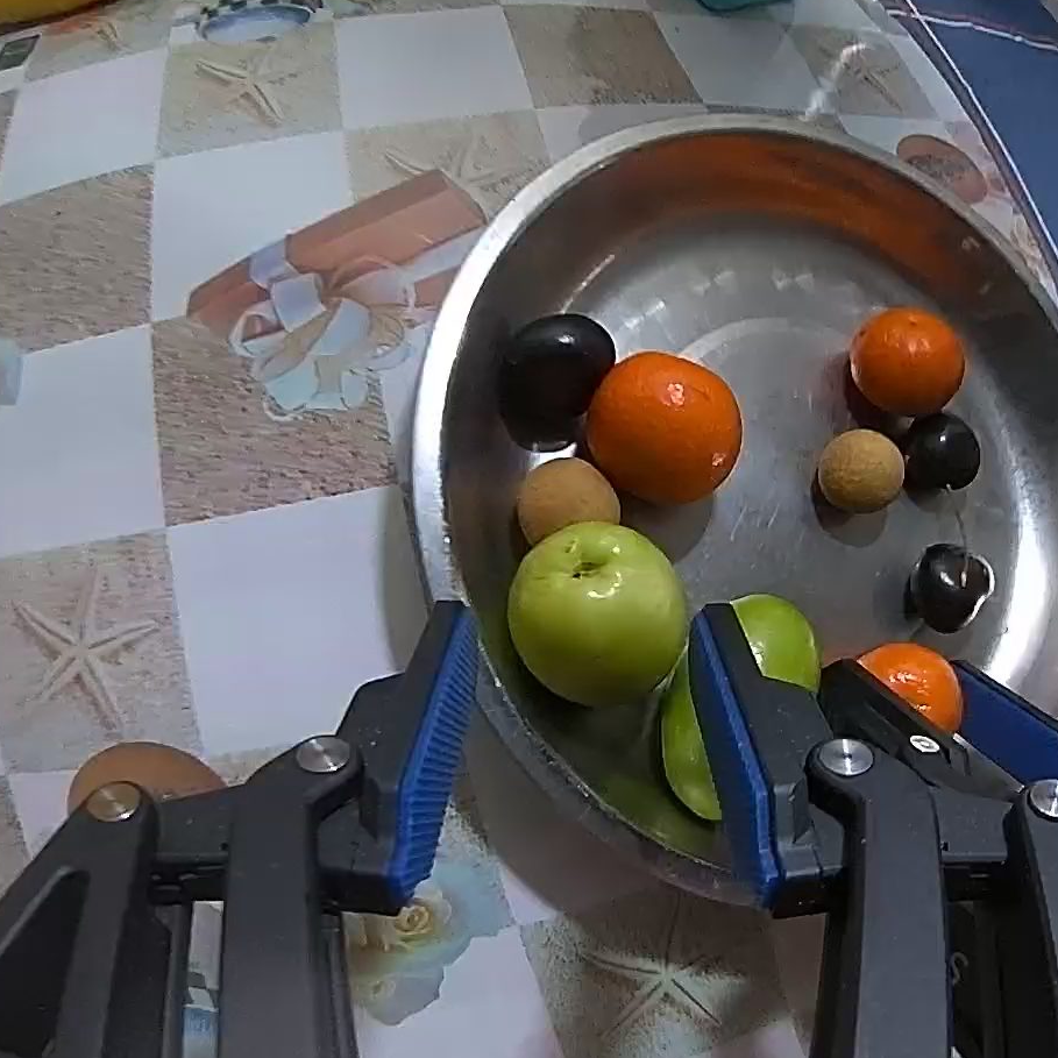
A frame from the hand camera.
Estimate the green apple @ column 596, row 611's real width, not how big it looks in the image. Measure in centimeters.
4.0 cm.

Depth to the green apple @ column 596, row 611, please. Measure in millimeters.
138 mm.

